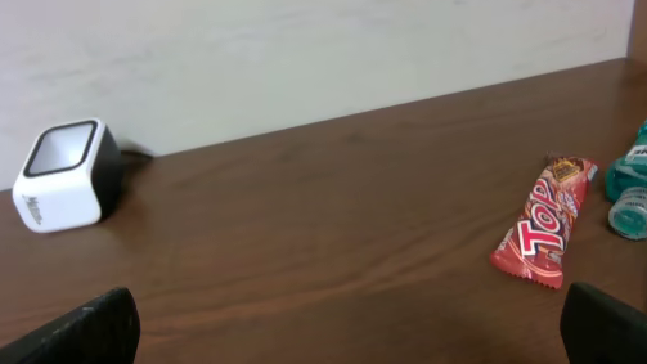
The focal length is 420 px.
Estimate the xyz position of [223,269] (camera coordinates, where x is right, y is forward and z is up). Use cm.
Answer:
(-8.9, 38.1, -7.8)

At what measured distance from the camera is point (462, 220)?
1.222 ft

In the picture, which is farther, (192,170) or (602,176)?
(192,170)

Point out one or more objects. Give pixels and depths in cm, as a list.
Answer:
- red candy bar (547, 218): 31.6 cm

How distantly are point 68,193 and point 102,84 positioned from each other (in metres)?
0.170

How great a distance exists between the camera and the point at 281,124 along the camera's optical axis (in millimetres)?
617

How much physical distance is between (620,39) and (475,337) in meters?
0.579

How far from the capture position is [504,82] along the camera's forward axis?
2.027ft

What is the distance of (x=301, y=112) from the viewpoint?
61.1cm

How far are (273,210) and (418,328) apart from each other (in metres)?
0.212

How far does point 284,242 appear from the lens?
39.6cm

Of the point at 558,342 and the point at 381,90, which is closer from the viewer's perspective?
the point at 558,342

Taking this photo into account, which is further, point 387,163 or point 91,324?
point 387,163

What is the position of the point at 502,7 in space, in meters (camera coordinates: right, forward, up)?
(0.250, 0.564, 0.244)

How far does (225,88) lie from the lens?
1.904 feet

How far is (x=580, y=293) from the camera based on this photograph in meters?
0.086

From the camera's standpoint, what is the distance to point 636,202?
0.991 ft

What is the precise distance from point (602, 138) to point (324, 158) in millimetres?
315
